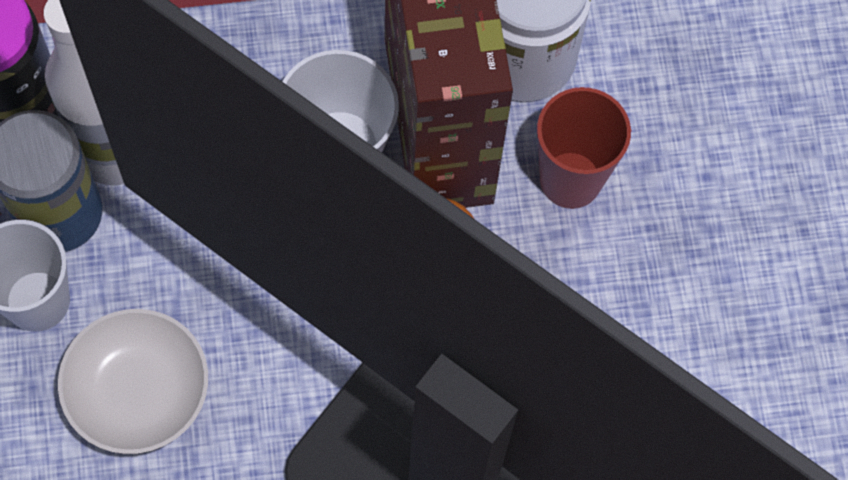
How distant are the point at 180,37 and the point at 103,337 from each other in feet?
1.557

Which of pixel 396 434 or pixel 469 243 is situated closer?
pixel 469 243

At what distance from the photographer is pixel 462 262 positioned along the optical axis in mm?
908

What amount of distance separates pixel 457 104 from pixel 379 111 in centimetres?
18.2

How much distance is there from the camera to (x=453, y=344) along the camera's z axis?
3.410 feet

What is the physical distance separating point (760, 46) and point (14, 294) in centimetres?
60.6

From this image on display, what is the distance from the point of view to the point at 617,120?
133.2cm

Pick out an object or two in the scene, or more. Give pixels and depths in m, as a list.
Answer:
- bowl (133,381): 1.340 m

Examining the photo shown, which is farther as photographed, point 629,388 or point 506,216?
point 506,216

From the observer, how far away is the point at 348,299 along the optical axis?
1.112 metres

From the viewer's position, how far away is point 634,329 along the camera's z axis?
1.367 meters

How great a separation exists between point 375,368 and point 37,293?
0.979ft

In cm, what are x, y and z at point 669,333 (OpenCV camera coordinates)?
(18.2, 6.9, 136.6)

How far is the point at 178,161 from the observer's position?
3.647 ft

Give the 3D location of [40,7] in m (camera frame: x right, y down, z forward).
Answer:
(-0.513, -0.311, 2.462)

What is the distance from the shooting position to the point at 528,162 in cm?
141.0

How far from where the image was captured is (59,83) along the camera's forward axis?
125.2 centimetres

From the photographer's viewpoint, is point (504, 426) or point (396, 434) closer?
point (504, 426)
